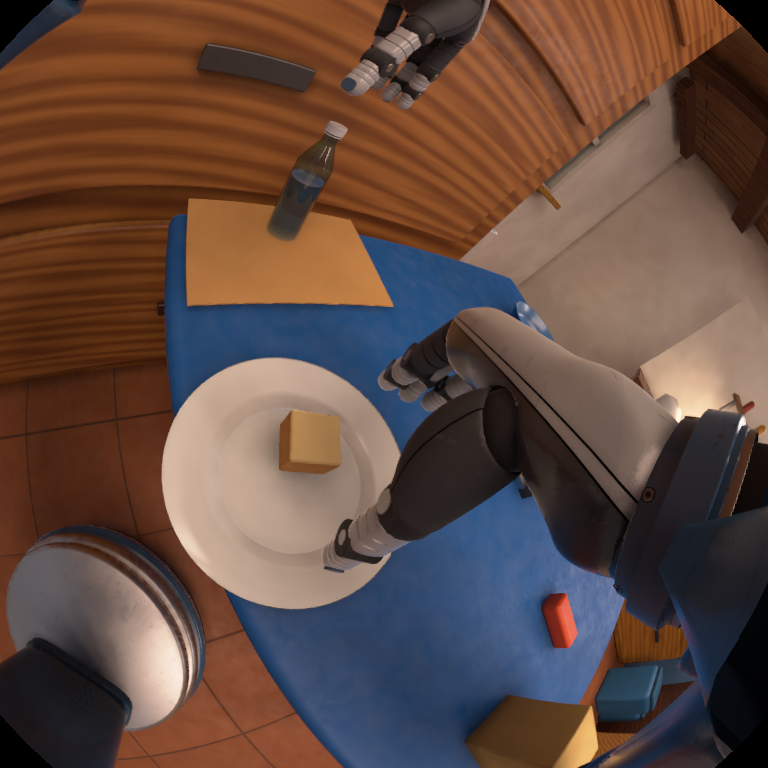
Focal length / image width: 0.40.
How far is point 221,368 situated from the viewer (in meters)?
0.320

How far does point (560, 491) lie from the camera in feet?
0.232

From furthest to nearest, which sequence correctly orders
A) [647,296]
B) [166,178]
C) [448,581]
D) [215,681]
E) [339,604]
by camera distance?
[647,296] → [215,681] → [166,178] → [448,581] → [339,604]

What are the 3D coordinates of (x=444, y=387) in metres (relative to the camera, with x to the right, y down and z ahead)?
(0.054, 0.003, 0.269)

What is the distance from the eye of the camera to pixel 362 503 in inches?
13.26

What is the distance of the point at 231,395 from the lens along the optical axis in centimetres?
29.7

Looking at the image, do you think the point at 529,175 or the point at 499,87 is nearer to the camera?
the point at 499,87

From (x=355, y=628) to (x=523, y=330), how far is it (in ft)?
1.118

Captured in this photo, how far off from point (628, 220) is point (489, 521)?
3.626 m

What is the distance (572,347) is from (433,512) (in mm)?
3644

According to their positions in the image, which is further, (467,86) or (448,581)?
(467,86)

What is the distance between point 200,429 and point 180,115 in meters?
0.524

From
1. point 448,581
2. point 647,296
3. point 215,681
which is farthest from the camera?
point 647,296

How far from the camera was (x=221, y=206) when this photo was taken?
417 millimetres

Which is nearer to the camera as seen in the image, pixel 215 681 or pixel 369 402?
pixel 369 402

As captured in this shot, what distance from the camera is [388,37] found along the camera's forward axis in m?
0.133

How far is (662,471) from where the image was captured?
1.94 inches

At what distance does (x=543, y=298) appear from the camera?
10.531 ft

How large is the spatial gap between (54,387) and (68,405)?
104 millimetres

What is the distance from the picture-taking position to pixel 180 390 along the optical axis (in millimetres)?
282

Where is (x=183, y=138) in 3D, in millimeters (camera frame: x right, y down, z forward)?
(-355, -435, 331)

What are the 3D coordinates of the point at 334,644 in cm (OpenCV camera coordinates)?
(-5.3, 28.0, 24.2)

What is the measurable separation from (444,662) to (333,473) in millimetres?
312
